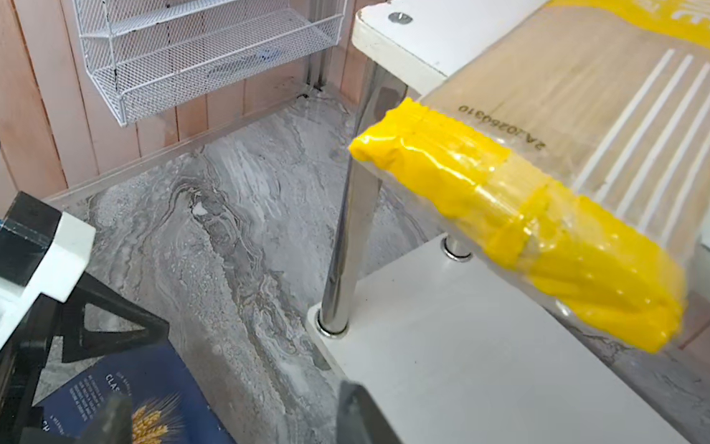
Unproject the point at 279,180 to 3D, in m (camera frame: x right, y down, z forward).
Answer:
(-0.106, -0.053, 0.655)

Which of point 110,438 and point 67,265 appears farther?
point 67,265

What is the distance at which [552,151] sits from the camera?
16.9 centimetres

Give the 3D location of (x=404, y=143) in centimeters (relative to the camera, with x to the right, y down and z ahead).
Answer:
(1.5, -2.5, 16.8)

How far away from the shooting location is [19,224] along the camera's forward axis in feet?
0.679

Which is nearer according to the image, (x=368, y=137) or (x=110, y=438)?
(x=110, y=438)

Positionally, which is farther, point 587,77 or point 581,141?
point 587,77

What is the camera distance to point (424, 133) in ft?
0.551

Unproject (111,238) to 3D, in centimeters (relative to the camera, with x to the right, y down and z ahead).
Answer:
(-29.5, 2.3, 54.3)

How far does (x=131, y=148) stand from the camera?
0.670 metres

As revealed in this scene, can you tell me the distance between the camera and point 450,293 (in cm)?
51.2

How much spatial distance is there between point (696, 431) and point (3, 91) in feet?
2.532

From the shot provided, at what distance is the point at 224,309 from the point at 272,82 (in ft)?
1.290

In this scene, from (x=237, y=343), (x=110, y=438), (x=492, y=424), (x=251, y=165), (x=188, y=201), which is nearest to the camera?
(x=110, y=438)

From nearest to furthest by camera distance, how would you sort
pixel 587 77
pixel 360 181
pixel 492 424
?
pixel 587 77 < pixel 360 181 < pixel 492 424

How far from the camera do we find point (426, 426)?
430 millimetres

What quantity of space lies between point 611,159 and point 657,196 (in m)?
0.015

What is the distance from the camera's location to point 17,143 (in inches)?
20.98

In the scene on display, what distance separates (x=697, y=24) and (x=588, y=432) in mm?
324

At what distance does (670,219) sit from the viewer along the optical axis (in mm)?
171

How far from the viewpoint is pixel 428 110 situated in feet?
0.573

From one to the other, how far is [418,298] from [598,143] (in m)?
0.339

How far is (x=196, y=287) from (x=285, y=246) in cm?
11.7
